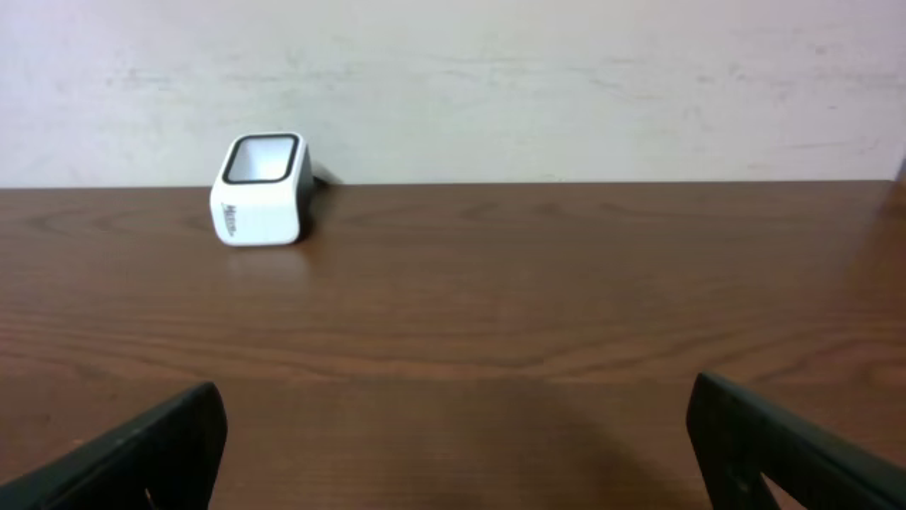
In gripper-forward terms, how far away is the scanner at pixel 261,190 from the tips? Answer in a sentence.
=> That'd be 36.7 cm.
Looking at the gripper, is the scanner at pixel 261,190 off to its left or its right? Tell me briefly.
=> My answer: left.
